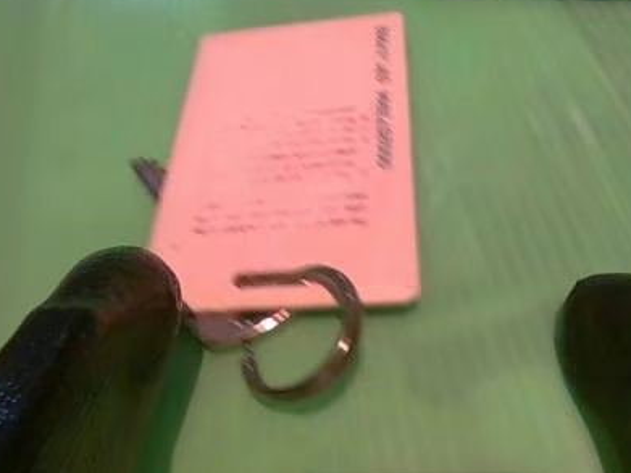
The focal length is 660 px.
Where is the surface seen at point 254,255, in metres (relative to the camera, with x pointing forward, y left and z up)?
(0.125, 0.012, -0.004)

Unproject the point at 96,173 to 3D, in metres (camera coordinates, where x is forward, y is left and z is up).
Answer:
(0.160, 0.053, 0.015)

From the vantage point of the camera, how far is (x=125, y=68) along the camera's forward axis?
0.181 metres

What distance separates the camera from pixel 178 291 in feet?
0.362

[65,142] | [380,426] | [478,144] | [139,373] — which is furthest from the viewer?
[65,142]

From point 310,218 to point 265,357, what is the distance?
0.092 ft

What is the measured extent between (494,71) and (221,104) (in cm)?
6.3

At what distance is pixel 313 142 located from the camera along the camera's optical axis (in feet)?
0.457

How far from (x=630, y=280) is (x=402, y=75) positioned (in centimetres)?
7.3

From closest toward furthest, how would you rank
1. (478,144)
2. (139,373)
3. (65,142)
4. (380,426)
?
(139,373) < (380,426) < (478,144) < (65,142)

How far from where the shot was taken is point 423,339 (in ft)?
0.387

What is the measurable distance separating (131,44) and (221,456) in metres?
0.124

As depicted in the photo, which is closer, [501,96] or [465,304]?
[465,304]

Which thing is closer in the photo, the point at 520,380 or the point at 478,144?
the point at 520,380

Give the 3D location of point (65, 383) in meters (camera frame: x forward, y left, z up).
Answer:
(0.067, 0.025, -0.015)

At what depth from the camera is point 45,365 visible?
67mm

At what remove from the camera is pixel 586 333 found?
0.092m

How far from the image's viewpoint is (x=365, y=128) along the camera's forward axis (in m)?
0.139

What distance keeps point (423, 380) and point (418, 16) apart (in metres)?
0.096

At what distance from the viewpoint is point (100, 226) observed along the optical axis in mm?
149

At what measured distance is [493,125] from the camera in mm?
142

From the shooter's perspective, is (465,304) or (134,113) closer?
(465,304)

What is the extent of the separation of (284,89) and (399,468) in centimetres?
8.6
